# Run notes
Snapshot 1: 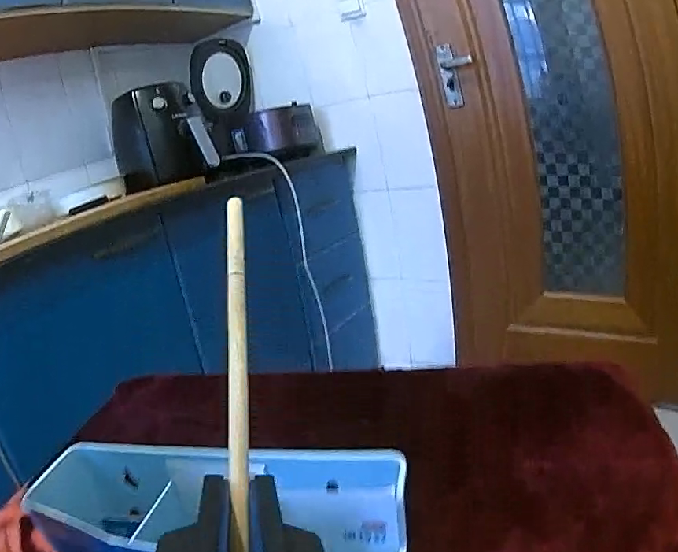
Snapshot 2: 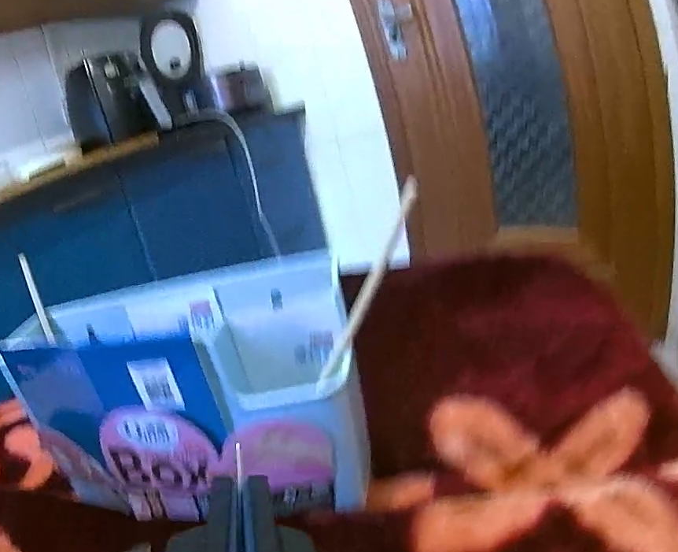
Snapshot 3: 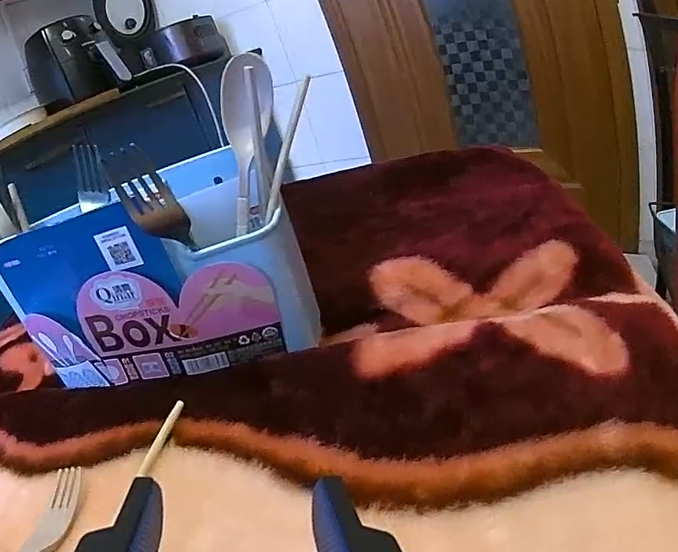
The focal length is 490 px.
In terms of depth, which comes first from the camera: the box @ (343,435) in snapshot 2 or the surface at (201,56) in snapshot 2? The box @ (343,435) in snapshot 2
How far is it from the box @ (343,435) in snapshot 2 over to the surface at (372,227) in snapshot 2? 142.4 centimetres
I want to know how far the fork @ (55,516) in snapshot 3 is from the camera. 18.5 centimetres
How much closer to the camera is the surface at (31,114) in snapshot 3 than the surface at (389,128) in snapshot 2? 42.1 centimetres
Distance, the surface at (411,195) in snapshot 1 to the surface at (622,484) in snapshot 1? 126.4 centimetres
